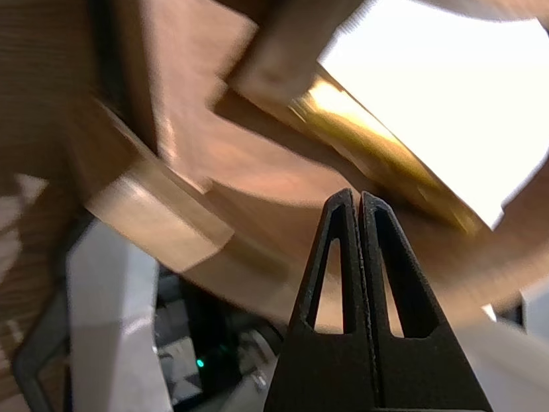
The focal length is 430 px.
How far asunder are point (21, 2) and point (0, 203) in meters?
0.29

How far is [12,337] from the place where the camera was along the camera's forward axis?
0.74 meters

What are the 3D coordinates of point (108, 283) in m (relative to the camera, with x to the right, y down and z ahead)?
(-0.181, 0.085, 0.494)

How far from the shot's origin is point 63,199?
2.376 feet

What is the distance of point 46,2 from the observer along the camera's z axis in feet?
2.14

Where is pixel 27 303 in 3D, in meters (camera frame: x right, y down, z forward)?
(-0.399, 0.158, 0.740)

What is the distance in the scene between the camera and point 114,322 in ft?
1.67

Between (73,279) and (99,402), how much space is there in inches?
5.92

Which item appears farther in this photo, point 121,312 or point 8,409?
point 8,409

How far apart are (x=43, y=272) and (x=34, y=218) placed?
0.09 metres

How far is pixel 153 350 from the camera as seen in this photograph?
1.751 ft

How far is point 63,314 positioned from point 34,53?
0.39m

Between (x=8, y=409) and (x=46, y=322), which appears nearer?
(x=46, y=322)

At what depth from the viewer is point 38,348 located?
0.51 metres

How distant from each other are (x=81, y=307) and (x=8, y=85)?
0.36m

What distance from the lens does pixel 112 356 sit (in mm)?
515

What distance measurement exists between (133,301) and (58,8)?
443 mm

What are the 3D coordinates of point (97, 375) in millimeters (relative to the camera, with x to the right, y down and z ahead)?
(-203, 195, 514)

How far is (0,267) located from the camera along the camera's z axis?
712 millimetres

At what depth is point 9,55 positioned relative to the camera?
0.65 m
